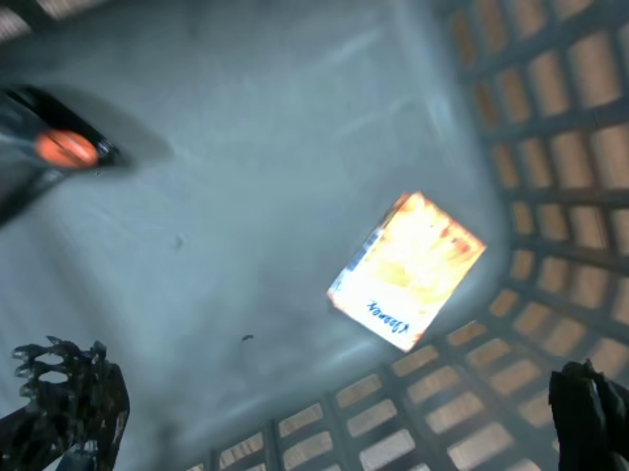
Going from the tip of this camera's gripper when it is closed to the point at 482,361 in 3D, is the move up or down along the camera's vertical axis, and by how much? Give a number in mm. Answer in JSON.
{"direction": "down", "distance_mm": 31}

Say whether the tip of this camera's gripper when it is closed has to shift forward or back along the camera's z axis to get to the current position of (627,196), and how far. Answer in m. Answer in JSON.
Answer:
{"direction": "forward", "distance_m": 0.064}

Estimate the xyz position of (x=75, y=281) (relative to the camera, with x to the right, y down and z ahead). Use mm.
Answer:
(-126, 25, 232)

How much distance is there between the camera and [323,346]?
253 millimetres

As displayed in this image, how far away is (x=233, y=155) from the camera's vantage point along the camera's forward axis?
0.761 ft

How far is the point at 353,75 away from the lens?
232 mm

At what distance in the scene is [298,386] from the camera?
25.3cm

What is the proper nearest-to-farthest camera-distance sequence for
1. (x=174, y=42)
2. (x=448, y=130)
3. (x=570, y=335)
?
(x=570, y=335) < (x=174, y=42) < (x=448, y=130)

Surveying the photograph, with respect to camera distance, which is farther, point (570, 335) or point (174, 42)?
point (174, 42)

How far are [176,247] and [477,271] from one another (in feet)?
0.569

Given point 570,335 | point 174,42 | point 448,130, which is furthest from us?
point 448,130

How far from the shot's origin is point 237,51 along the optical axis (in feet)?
0.735

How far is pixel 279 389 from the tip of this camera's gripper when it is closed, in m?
0.170

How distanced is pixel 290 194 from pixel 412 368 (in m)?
0.118

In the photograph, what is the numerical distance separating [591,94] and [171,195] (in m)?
0.200

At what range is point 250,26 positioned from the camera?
0.223m

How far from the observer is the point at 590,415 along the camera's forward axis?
0.077 metres

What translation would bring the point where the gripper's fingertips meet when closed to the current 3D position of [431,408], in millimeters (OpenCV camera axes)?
(51, 50, 107)

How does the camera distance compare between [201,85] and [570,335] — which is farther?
[201,85]

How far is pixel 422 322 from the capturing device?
0.756 ft

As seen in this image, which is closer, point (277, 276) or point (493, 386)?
point (493, 386)

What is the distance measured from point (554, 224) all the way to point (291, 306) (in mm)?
148

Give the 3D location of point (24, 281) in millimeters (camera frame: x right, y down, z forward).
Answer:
(-150, 24, 229)

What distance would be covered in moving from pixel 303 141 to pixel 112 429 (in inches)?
6.85

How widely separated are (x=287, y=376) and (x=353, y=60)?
0.184m

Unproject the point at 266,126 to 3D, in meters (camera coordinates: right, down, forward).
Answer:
(-0.025, -0.059, 0.232)

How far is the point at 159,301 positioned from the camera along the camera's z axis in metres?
0.239
